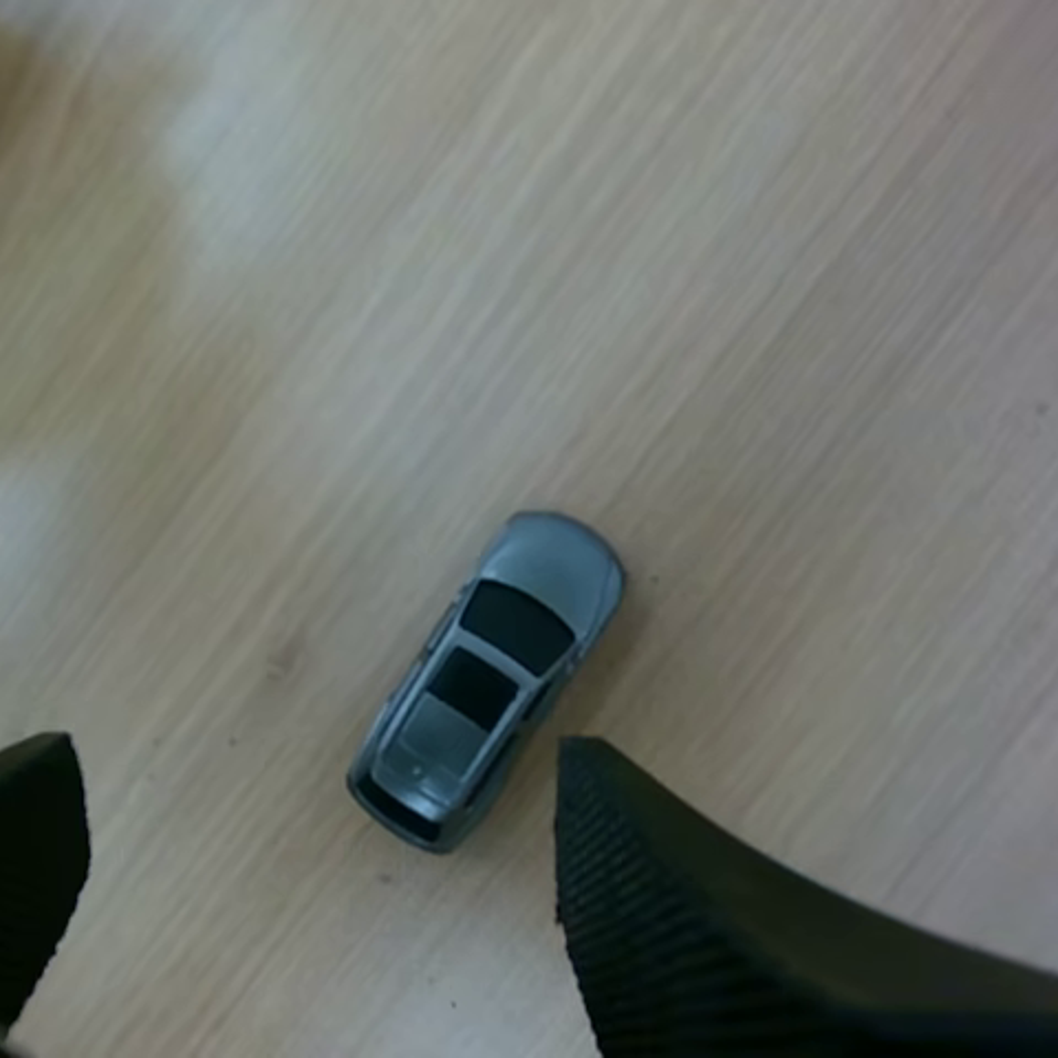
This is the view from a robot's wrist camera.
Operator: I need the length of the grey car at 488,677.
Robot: 6.6cm
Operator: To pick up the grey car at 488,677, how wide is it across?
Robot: 2.5cm
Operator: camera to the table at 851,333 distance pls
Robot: 16.8cm
